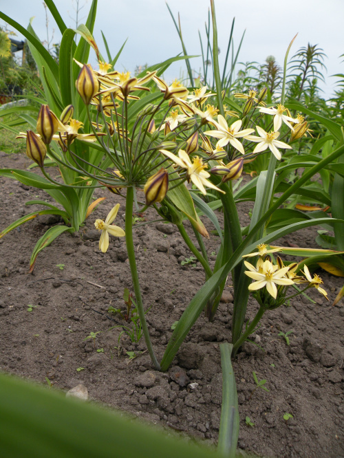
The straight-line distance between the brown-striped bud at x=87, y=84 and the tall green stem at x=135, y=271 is 8 cm.
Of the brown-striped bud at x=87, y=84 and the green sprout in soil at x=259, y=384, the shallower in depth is the brown-striped bud.
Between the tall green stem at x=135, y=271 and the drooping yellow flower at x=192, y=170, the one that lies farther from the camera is the tall green stem.
